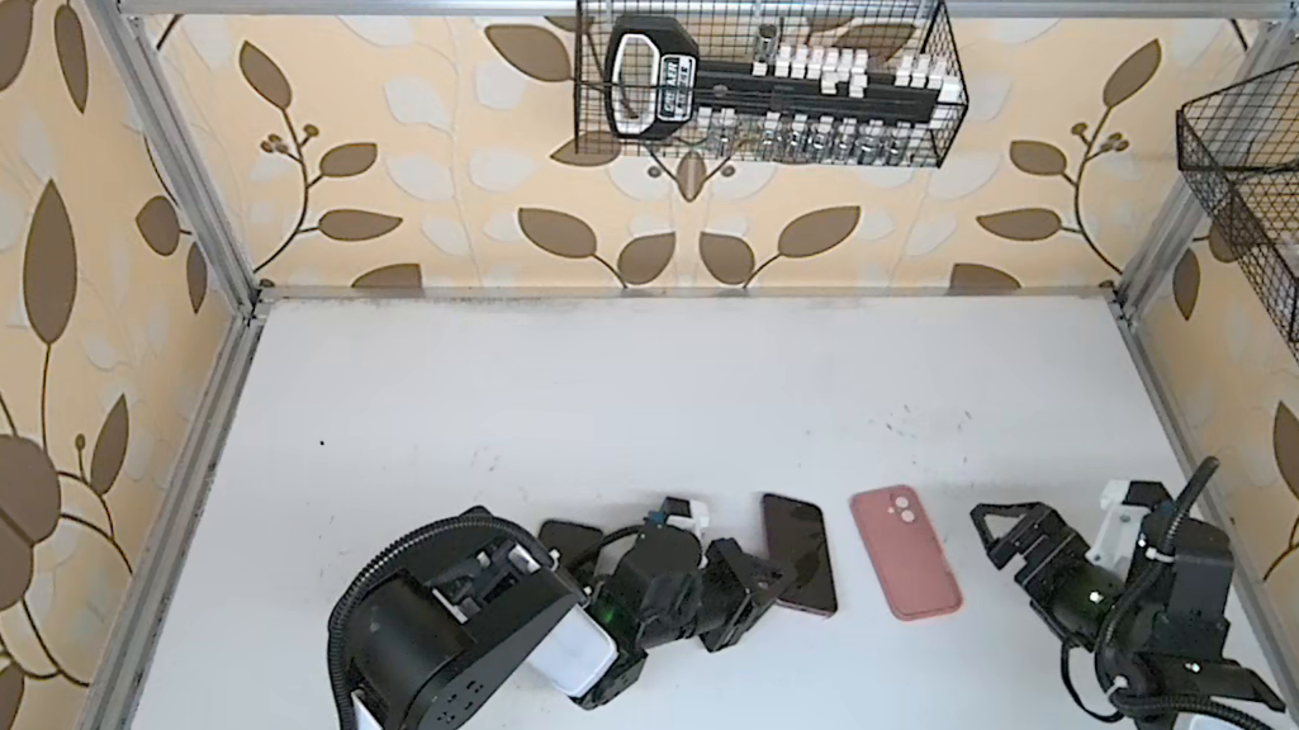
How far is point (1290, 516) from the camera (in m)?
0.973
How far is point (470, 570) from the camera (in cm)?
60.7
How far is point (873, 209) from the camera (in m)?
1.170
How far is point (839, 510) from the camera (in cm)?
101.6
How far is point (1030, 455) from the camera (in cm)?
106.3
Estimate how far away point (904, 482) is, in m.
1.048
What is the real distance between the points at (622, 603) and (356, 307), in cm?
64.1
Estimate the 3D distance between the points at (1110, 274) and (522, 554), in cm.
98.9
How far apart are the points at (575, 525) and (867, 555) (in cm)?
31.1
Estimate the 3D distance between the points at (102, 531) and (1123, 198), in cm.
122.4
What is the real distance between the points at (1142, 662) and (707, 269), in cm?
73.4
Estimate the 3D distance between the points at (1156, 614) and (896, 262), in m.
0.657
